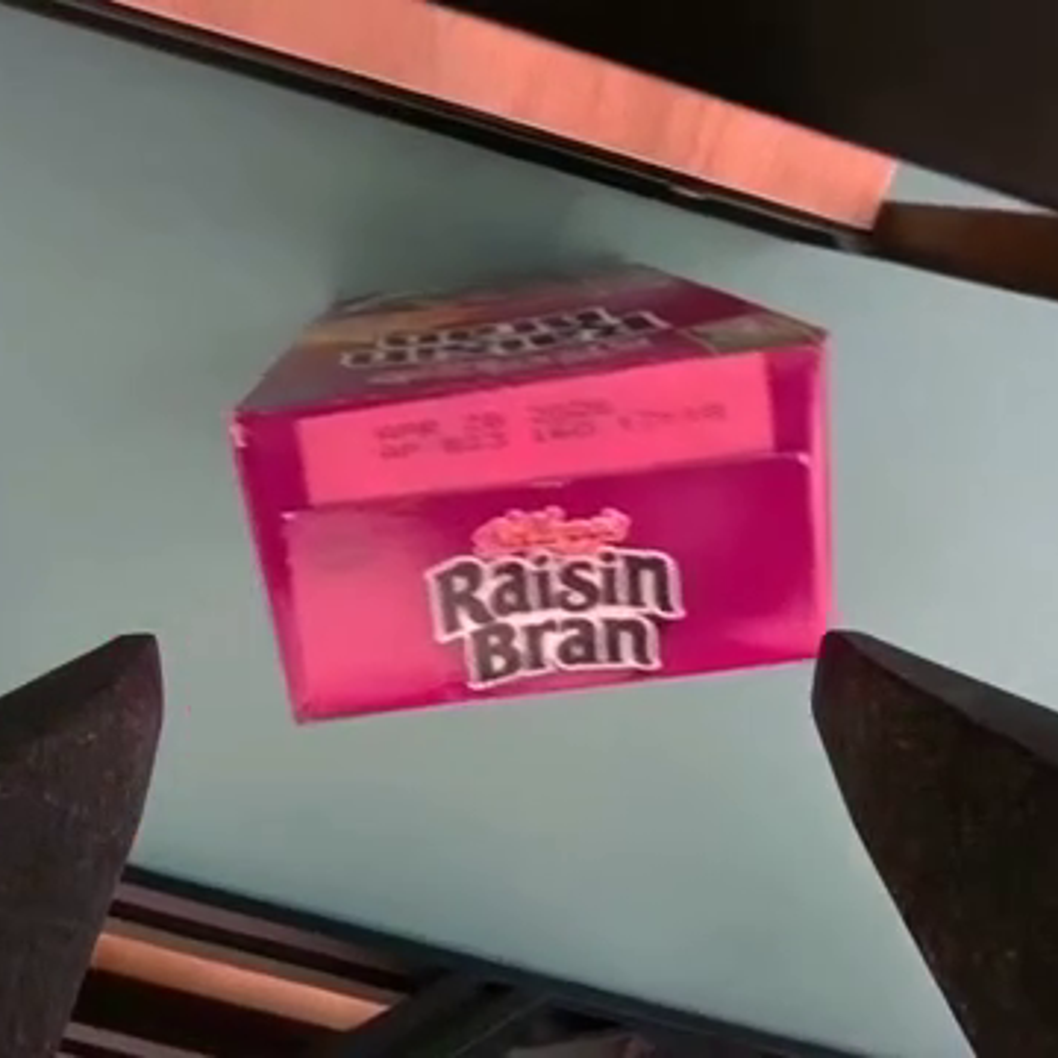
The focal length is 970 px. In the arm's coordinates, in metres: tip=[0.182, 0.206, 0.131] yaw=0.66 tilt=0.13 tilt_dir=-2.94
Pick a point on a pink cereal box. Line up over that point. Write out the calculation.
Pink cereal box: pixel (536, 530)
Going straight down, the gripper lands at: (520, 643)
Offset right in the picture ≈ 0.002 m
Offset up in the picture ≈ 0.015 m
Picture right, in the arm's axes = (cos(yaw), sin(yaw)) = (cos(0.66), sin(0.66)) = (0.790, 0.613)
Picture up, in the arm's axes = (-sin(yaw), cos(yaw)) = (-0.613, 0.790)
Move = offset right · picture right + offset up · picture up = 0.002 · (0.790, 0.613) + 0.015 · (-0.613, 0.790) = (-0.008, 0.013) m
Goal = tip + move = (0.182, 0.206) + (-0.008, 0.013) = (0.174, 0.219) m
Distance to move = √((-0.008)² + 0.013²) = 0.015 m
Lined up to begin with (within 0.02 m)? 0.015 < 0.02, so yes
